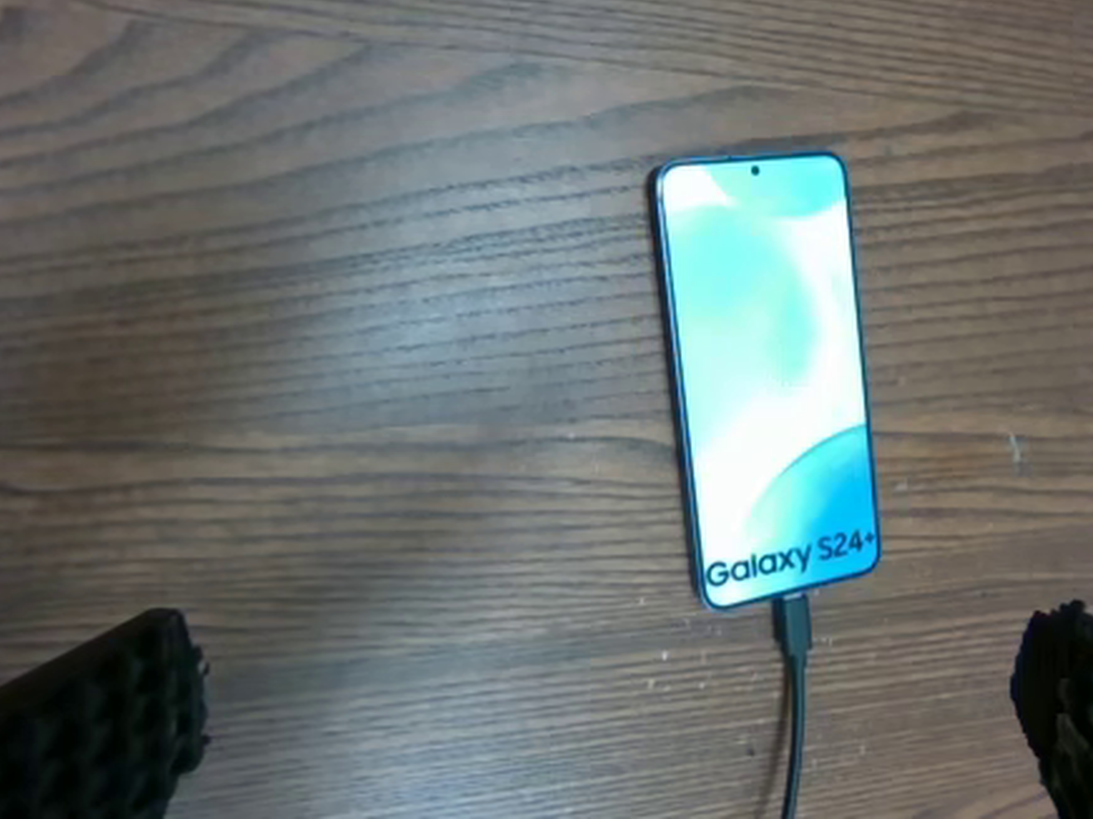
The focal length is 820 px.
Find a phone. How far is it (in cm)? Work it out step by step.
Pixel: (755, 232)
Edge pixels: (747, 159), (793, 591)
Size in the image = √((793 − 747)² + (591 − 159)²) = 434 px
True size ≈ 15.5 cm
Depth = focal length × true size / size in the image = 820 × 15.5 / 434 = 29.3 cm
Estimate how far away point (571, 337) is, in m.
0.274
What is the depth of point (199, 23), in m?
0.235
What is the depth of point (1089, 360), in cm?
34.7
